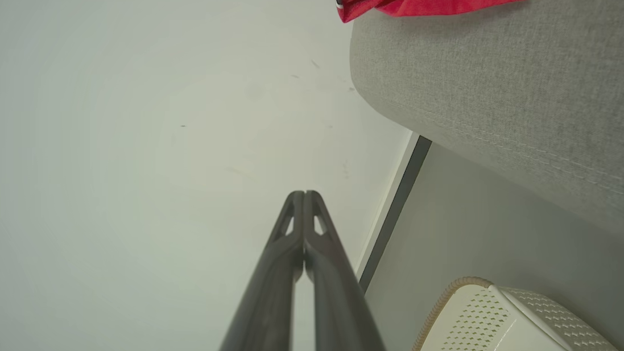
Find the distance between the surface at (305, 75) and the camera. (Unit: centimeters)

approx. 56.4 cm

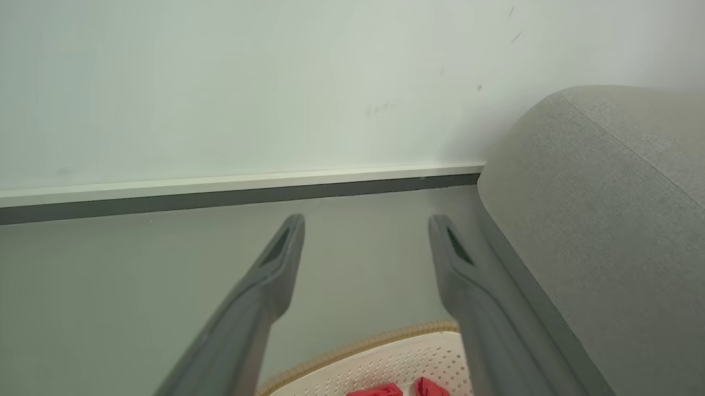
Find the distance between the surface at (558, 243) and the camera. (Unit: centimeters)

approx. 42.1 cm

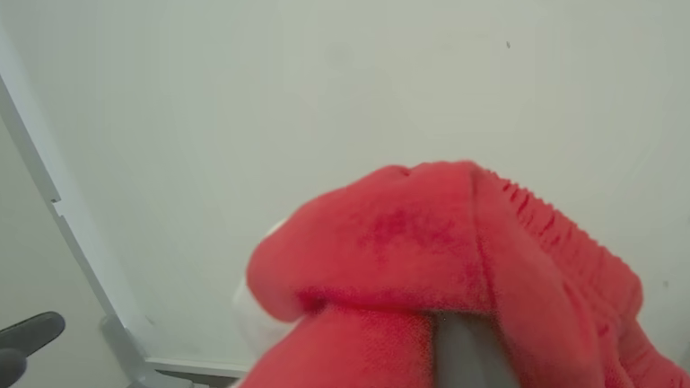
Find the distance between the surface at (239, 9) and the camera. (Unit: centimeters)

approx. 63.8 cm

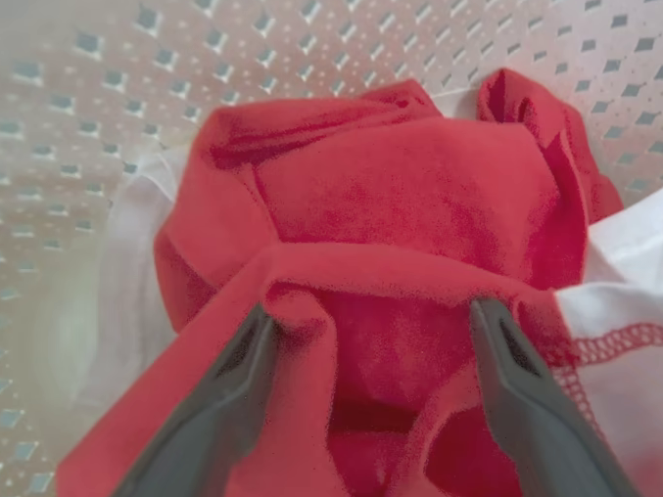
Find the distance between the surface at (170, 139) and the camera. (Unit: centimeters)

approx. 14.8 cm

